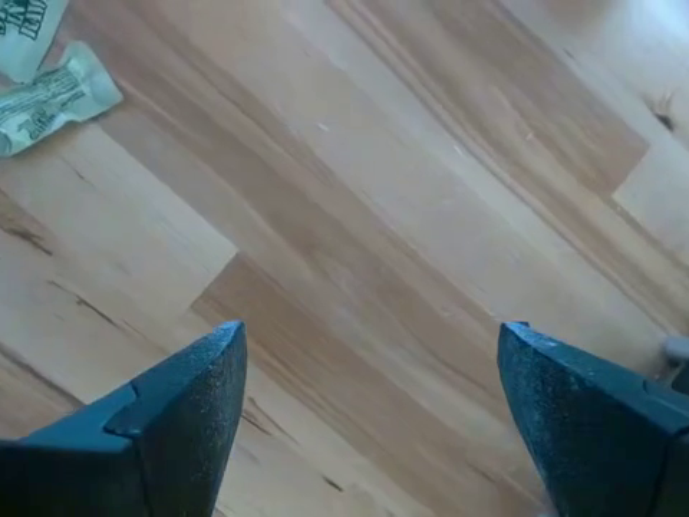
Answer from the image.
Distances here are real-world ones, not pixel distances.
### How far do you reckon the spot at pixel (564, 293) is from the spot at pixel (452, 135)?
9.0 centimeters

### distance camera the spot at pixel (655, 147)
22.7 centimeters

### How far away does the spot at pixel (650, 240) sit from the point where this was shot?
22.6 centimeters

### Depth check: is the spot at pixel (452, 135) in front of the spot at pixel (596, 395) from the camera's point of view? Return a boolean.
False

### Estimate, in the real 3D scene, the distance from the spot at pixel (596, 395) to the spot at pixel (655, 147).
20.4 centimeters

